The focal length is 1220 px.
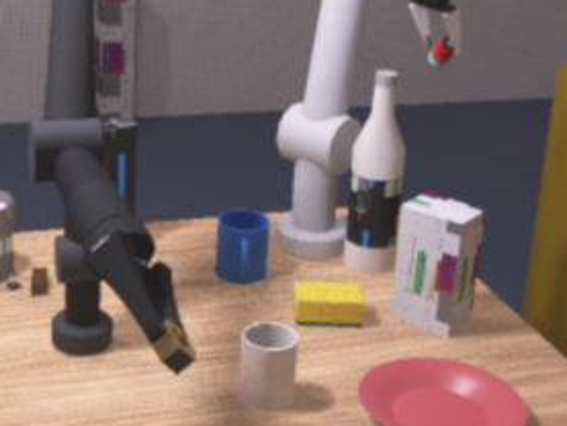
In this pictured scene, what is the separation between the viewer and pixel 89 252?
42.63 inches

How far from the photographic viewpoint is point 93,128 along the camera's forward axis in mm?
1171

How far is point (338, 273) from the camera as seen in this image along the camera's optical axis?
1844 mm

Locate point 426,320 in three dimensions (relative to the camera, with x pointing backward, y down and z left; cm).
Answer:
(-169.2, 14.5, -19.4)

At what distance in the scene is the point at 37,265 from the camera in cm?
179.6

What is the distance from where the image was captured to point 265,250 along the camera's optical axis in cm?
178.7

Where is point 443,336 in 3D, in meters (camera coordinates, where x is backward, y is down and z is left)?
(-1.683, 0.166, -0.215)

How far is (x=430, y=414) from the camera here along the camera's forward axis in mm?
1494

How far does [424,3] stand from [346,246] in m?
0.455

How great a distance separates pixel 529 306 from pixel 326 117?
68.2 centimetres

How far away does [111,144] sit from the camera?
1.773 m

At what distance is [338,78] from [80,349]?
1.850 ft

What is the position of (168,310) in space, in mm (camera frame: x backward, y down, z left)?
(-1077, 85, 101)

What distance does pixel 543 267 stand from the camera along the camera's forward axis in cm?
223.4

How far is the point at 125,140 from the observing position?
178.7cm
